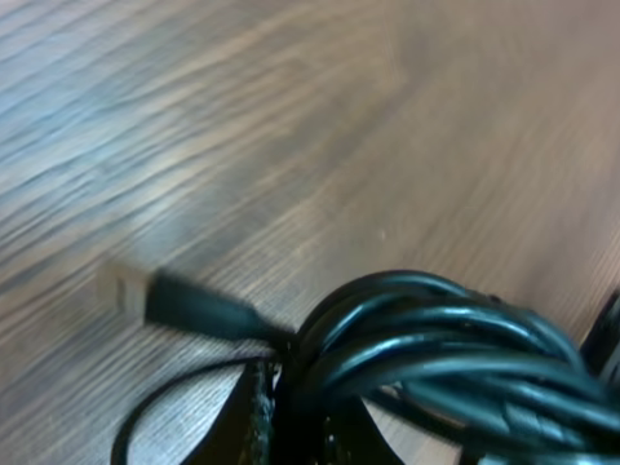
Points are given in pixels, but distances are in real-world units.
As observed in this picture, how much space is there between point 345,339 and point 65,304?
0.138m

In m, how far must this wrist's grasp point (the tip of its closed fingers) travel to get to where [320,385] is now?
0.011

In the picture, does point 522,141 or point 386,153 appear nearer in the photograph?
point 386,153

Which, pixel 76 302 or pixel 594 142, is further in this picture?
pixel 594 142

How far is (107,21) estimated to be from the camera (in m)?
0.183

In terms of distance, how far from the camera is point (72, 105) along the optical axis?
0.580ft

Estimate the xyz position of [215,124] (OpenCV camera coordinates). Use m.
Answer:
(-0.048, -0.054, 0.210)

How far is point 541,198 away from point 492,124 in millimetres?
85

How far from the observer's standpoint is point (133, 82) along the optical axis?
18.9 cm

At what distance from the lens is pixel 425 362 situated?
9.5 centimetres

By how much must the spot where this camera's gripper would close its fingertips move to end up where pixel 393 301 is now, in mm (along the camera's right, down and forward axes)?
(24, -17, 9)

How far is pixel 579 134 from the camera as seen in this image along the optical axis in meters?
0.387

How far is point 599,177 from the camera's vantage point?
1.338ft

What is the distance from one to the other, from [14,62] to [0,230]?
6.8 centimetres

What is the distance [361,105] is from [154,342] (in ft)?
0.583

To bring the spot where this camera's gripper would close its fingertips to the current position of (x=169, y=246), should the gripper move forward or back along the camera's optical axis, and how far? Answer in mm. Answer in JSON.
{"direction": "forward", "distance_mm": 104}

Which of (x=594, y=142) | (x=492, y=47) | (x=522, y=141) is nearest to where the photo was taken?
(x=492, y=47)

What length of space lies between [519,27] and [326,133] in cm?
21.5

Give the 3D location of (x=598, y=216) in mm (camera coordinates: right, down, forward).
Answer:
(278, -16, 408)

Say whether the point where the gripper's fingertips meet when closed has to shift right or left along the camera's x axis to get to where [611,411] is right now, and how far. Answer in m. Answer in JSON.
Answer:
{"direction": "right", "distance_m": 0.085}

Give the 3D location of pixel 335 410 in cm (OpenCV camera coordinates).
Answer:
(0.4, 2.9, 6.9)

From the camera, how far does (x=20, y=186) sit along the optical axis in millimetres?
167

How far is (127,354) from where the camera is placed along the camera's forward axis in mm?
190

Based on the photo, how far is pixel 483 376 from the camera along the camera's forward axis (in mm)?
104

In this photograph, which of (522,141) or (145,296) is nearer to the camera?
(145,296)

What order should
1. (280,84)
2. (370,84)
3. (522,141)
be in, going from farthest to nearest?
(522,141) > (370,84) > (280,84)

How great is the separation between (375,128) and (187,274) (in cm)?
14.4
